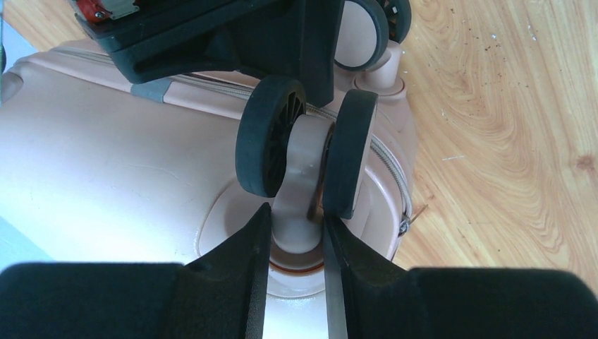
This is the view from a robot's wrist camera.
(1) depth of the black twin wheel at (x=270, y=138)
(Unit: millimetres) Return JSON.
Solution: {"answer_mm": 112}
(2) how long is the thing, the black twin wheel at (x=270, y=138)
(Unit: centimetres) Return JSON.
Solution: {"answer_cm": 4.7}
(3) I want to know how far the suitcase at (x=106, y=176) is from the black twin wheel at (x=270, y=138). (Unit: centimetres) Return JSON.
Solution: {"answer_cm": 14.3}
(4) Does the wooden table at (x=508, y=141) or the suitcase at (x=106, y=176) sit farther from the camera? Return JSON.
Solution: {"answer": "wooden table"}
